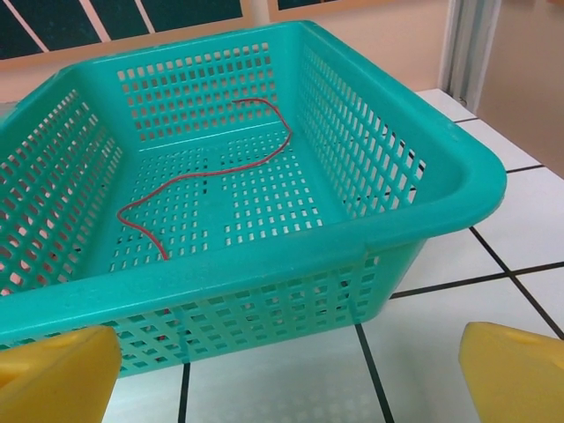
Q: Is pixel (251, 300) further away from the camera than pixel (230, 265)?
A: yes
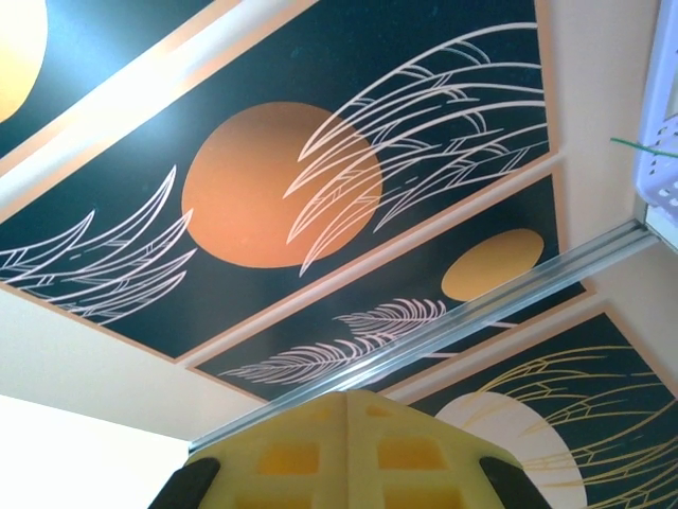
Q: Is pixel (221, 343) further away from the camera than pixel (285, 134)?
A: yes
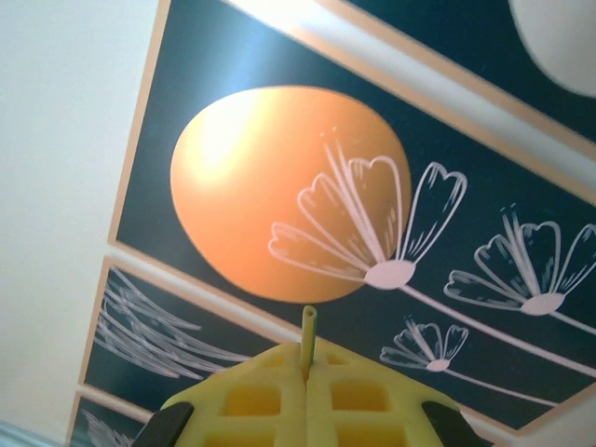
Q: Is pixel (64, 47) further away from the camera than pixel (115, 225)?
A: no
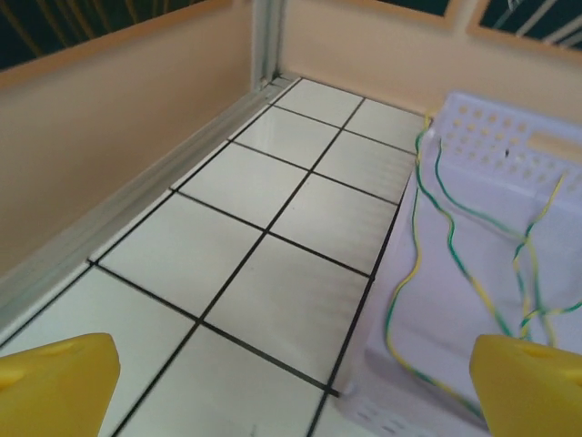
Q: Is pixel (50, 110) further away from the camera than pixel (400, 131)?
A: no
